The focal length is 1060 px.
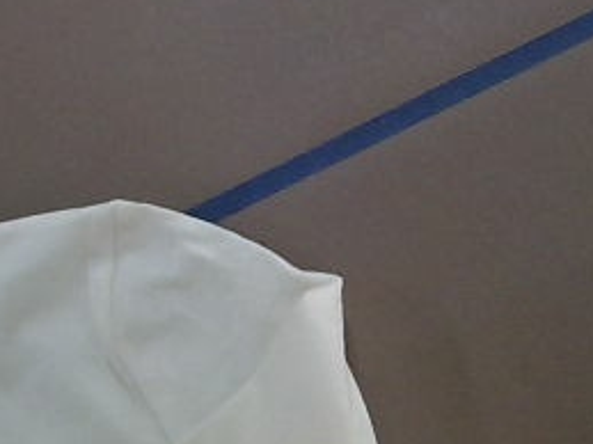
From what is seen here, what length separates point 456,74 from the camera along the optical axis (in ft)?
1.37

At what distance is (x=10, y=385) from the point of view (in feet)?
1.34

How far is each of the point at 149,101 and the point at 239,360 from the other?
0.11 metres

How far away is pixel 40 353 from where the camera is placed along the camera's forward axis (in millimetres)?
409

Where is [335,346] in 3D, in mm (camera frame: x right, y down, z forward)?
(15, 46, 396)

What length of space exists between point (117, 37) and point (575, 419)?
237 millimetres

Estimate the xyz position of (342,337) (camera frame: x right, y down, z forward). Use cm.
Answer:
(1.7, 4.3, 39.7)

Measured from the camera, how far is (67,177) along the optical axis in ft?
1.41

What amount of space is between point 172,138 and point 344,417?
0.428 ft

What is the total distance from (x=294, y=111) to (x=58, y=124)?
0.10m

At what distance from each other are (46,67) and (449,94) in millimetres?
168

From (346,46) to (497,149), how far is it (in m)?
0.07

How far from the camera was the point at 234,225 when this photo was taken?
415mm

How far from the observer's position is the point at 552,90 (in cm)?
41.1

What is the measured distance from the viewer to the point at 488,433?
1.256 feet

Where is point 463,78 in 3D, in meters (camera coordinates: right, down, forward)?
(0.066, -0.057, 0.417)

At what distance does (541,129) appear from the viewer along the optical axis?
40.8 cm

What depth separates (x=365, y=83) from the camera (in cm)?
42.2
